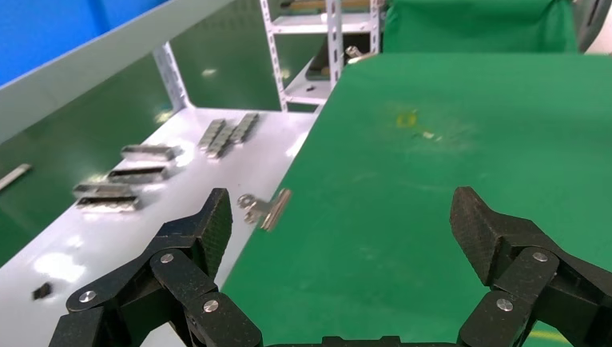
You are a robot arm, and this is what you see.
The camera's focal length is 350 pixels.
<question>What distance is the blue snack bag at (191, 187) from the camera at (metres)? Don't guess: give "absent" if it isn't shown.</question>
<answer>absent</answer>
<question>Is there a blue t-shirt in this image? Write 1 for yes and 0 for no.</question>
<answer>0</answer>
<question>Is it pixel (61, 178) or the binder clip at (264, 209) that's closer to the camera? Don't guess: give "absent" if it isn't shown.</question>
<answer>binder clip at (264, 209)</answer>
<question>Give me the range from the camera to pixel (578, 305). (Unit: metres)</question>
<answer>0.095</answer>
